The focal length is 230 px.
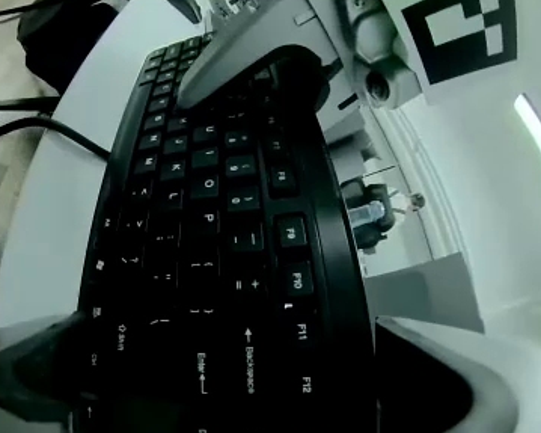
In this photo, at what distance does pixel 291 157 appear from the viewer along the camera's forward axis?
12.1 cm

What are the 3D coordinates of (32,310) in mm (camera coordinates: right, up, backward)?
(-117, -51, -72)

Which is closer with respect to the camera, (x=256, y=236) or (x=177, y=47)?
(x=256, y=236)

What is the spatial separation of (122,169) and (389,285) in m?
0.557

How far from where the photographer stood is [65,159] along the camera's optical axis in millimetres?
106

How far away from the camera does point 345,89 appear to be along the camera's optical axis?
14.1cm

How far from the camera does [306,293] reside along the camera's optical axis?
10.3 cm

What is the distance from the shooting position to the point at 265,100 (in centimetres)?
13.3

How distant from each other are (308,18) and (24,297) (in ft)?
0.682

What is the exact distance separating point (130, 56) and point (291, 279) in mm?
261

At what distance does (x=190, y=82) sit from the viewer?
4.60 inches

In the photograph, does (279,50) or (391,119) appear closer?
(279,50)

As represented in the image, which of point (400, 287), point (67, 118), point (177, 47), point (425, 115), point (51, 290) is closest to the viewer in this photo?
point (51, 290)

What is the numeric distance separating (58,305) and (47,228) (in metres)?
0.044

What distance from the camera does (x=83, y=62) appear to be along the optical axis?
12.5cm

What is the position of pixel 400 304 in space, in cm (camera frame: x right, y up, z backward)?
(29.1, -19.1, -47.7)

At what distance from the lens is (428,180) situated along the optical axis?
2963 millimetres
